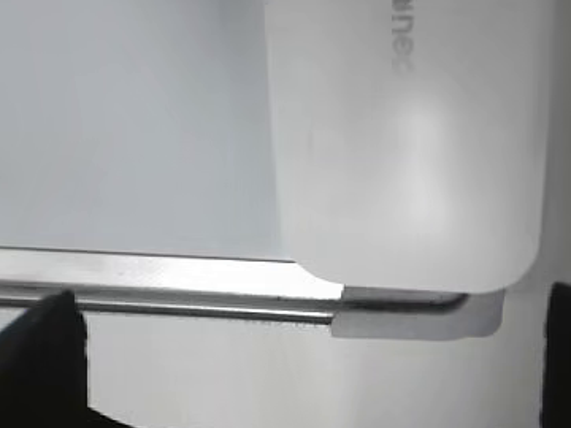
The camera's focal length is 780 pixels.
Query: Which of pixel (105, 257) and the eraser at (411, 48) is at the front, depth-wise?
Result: the eraser at (411, 48)
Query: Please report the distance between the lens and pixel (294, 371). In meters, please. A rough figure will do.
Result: ~0.25 m
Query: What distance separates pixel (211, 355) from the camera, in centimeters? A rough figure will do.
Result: ~25 cm
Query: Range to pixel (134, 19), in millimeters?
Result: ~209 mm
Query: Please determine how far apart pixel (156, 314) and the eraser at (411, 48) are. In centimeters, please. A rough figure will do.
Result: ~12 cm
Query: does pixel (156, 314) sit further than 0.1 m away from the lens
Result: yes
